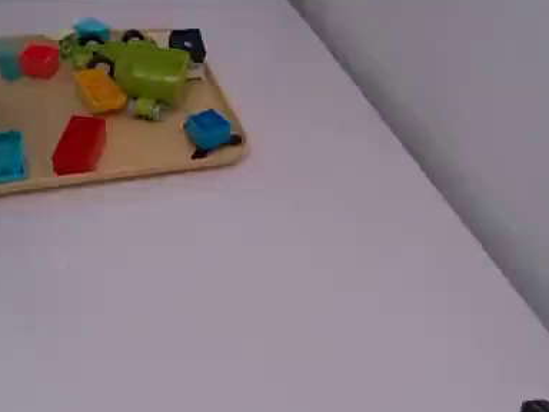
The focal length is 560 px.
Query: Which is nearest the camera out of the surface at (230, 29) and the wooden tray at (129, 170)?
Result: wooden tray at (129, 170)
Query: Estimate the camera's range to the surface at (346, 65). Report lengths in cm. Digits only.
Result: 74.4
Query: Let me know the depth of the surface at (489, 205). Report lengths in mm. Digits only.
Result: 528
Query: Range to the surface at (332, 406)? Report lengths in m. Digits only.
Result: 0.367
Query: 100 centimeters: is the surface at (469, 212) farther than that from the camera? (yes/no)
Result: no
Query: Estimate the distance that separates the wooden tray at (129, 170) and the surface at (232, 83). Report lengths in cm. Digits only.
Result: 20.4
